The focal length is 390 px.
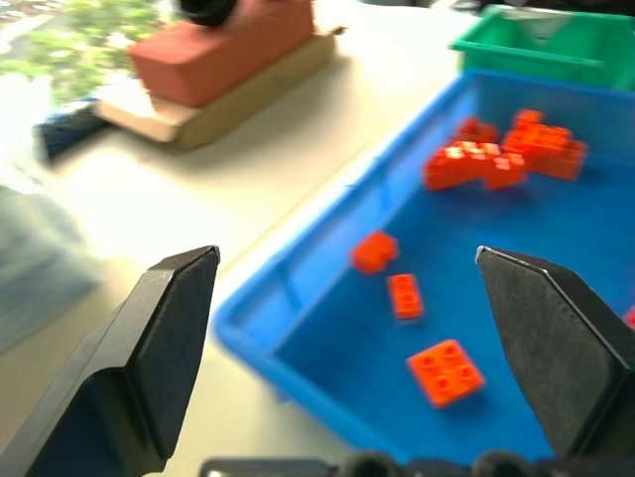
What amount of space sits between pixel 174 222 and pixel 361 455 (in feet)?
1.148

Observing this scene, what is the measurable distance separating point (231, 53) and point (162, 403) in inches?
17.57

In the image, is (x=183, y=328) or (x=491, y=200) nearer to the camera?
(x=183, y=328)

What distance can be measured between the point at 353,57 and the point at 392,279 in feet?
1.414

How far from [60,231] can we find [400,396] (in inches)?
9.19

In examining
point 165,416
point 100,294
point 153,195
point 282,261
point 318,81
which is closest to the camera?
point 165,416

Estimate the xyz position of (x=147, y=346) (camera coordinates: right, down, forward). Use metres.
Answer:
(-0.027, 0.017, 0.062)

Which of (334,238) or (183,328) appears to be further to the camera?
(334,238)

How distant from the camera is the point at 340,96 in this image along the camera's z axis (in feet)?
1.625

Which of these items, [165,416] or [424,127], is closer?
[165,416]

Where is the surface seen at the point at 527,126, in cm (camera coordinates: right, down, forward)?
(18.2, -9.7, 33.7)

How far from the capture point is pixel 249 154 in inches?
16.98

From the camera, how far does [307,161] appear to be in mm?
405

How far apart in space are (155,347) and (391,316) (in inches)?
8.31

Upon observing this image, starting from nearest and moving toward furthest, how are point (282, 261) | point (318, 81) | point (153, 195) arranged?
point (282, 261) < point (153, 195) < point (318, 81)

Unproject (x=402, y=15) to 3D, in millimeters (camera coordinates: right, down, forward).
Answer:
(147, -386, 670)

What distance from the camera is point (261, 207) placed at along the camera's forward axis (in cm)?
36.3

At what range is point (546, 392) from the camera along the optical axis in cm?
7.2

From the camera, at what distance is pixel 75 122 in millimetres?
460

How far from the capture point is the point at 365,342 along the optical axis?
0.812 ft

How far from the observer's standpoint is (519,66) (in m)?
0.348

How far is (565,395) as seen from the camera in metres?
0.067

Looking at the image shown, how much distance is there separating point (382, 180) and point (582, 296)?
0.761ft
